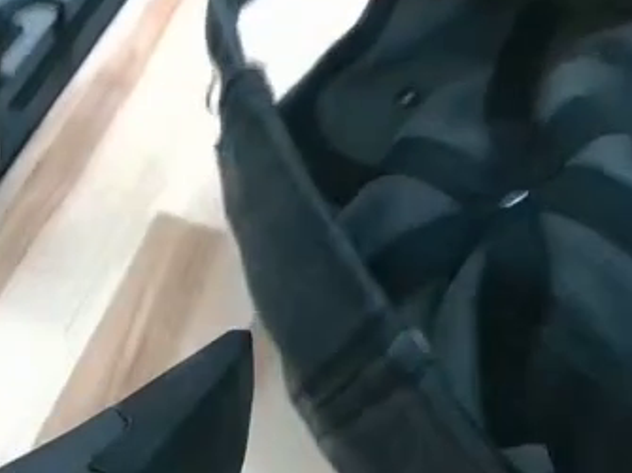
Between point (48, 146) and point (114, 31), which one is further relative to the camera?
point (114, 31)

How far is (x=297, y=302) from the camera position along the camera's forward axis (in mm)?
109

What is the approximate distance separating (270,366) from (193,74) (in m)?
0.115

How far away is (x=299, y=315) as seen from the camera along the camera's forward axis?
0.109 metres

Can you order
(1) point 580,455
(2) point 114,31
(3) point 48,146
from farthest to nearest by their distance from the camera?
(2) point 114,31 > (3) point 48,146 > (1) point 580,455

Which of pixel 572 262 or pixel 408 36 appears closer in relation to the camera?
pixel 572 262

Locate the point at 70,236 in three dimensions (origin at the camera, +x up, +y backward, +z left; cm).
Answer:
(0.0, -19.8, 7.8)

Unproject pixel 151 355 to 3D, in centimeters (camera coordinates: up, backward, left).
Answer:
(-3.5, -18.1, 4.8)

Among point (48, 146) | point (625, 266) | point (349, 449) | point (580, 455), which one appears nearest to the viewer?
point (580, 455)

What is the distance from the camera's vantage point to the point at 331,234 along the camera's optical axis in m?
0.097

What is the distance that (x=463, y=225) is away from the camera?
158mm

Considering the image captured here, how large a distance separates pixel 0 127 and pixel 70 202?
3.7cm

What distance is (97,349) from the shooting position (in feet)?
0.594

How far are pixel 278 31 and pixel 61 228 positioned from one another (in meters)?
0.112

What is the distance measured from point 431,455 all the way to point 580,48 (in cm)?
13.6

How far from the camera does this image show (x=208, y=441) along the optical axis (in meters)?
0.079

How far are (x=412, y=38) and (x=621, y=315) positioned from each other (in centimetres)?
10.1

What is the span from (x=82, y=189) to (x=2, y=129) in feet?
0.116

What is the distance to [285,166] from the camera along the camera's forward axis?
0.099 metres

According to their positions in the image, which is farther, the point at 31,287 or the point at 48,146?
the point at 48,146

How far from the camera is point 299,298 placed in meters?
0.108

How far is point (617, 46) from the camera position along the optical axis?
0.584 feet

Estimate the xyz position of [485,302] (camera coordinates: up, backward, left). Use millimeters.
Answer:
(-16, -146, -41)
